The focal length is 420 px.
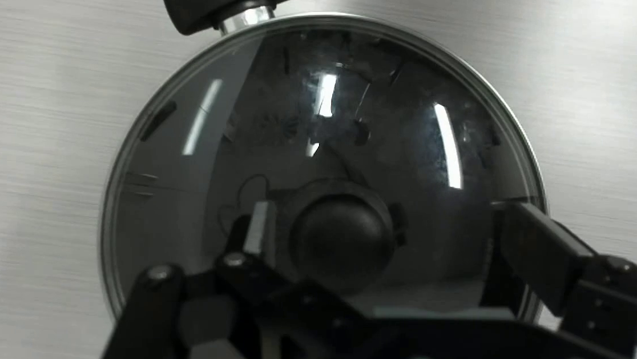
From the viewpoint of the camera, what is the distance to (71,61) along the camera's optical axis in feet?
1.11

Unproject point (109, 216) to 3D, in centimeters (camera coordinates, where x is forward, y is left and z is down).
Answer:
(22.9, 11.5, 2.1)

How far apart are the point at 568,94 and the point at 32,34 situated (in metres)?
0.45

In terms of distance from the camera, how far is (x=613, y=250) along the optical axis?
36.1cm

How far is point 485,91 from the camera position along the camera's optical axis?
0.23m

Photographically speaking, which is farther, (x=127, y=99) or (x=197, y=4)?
(x=127, y=99)

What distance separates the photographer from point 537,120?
360mm

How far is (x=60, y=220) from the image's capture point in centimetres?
33.6

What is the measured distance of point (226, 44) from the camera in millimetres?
226

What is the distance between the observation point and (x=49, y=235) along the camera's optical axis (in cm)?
33.6

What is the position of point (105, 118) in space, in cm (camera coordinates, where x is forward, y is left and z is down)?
(34.0, 17.5, -5.0)

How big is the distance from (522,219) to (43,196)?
34.9cm

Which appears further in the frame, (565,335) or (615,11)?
(615,11)

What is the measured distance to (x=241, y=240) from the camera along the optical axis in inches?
5.17

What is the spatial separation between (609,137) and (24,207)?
0.49 meters

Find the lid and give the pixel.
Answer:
(325, 158)

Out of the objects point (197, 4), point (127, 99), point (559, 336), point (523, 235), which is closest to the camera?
point (559, 336)

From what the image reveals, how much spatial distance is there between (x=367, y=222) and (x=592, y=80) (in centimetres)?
30.0
